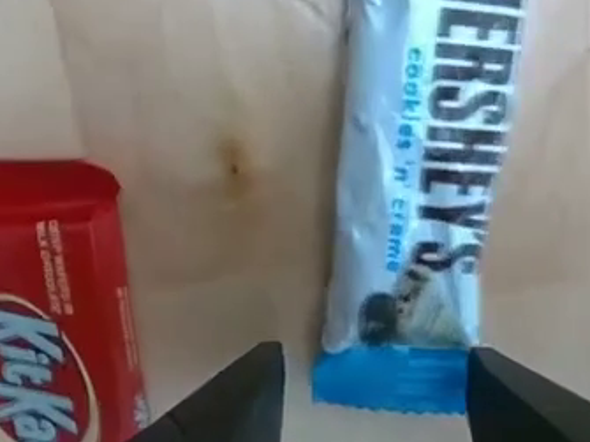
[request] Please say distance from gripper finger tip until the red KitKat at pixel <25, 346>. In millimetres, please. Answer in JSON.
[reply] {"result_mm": 65}
